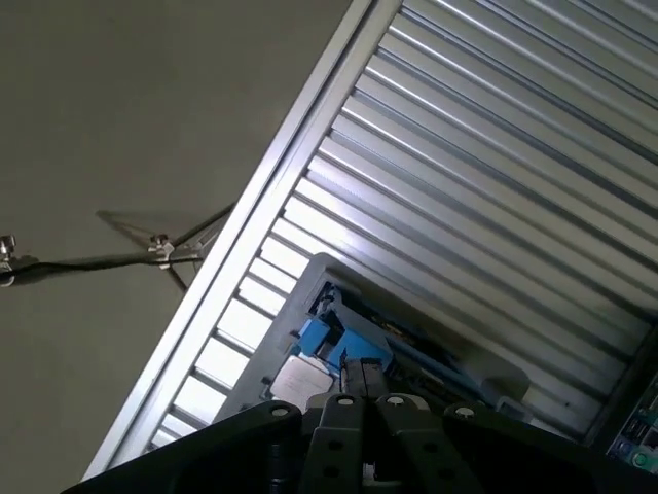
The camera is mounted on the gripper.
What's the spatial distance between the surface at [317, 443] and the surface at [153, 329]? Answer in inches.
I get 47.2 inches.
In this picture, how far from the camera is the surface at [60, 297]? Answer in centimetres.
I'd say 117.7 centimetres.
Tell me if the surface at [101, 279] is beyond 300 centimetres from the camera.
No.
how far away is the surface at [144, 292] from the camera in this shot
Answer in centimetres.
That's 116.7 centimetres.
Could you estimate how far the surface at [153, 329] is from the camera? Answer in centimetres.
About 116.6 centimetres from the camera.
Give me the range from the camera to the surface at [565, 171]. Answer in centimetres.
Roughly 34.9 centimetres from the viewpoint.
